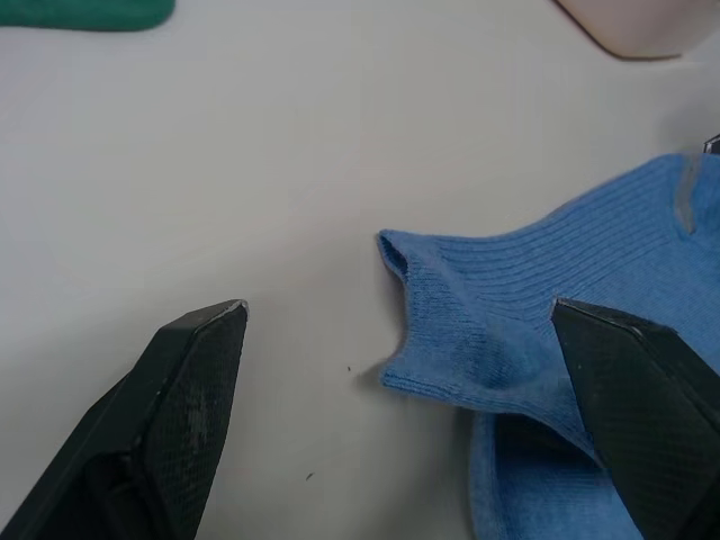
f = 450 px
The depth gap between the surface at (218, 432) and the farther surface at (60, 23) is 2.7 in.
As for the surface at (487, 514) and the surface at (376, 362), the farther away is the surface at (376, 362).
Seen from the camera, the surface at (510, 252) lies at a depth of 6.1 in.
